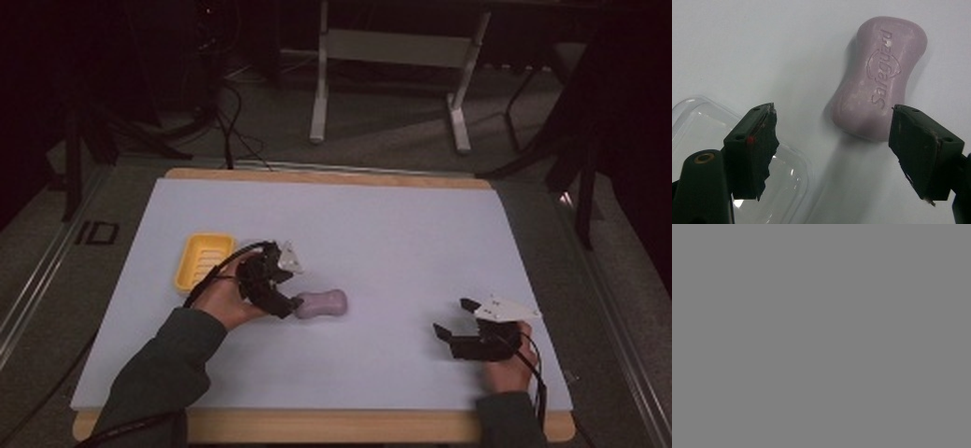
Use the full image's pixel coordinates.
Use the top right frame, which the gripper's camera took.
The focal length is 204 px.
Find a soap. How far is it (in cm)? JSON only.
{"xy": [878, 78], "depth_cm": 13.2}
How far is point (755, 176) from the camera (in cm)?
7.4
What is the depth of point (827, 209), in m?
0.148
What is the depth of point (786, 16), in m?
0.197
